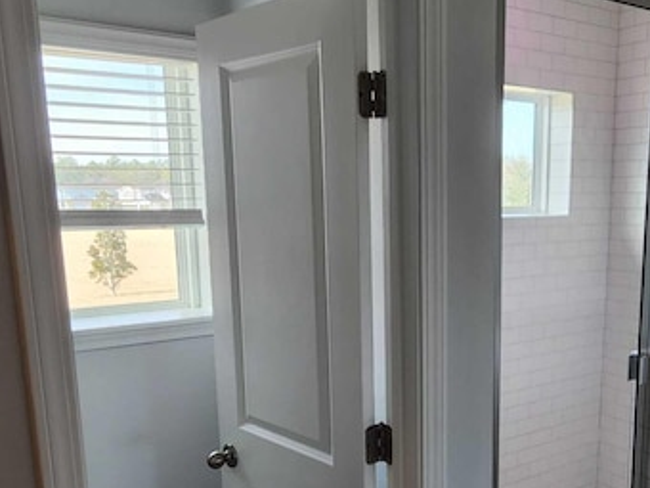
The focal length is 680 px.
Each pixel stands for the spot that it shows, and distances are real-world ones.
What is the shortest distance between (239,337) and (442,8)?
94 centimetres

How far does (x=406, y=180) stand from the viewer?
1340 mm

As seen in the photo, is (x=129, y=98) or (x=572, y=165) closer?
(x=129, y=98)

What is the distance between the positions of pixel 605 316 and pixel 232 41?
2.26 meters

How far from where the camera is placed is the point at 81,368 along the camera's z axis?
2.12m

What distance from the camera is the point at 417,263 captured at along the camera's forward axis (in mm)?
1327

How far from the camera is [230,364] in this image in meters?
1.82

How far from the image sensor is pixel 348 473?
4.79 feet

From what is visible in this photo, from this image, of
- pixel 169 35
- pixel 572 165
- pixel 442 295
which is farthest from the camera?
pixel 572 165

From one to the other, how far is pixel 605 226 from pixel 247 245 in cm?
198

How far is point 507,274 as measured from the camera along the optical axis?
2.95 meters

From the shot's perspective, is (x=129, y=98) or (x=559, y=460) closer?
(x=129, y=98)

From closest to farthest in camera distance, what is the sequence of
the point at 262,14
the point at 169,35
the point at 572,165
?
the point at 262,14
the point at 169,35
the point at 572,165

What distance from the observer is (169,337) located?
7.34 ft

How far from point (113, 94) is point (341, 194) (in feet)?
3.50

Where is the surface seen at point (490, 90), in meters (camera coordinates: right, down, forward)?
(0.34, -0.31, 1.39)

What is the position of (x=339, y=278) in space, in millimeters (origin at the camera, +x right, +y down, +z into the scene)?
(34, 75, 1453)

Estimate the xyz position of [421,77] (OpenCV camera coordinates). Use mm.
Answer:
(185, -307, 1303)

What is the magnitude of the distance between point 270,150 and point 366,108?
328 mm

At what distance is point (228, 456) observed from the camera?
183 centimetres

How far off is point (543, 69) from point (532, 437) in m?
1.69

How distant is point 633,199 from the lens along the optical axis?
255 centimetres

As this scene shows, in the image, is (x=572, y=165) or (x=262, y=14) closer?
(x=262, y=14)
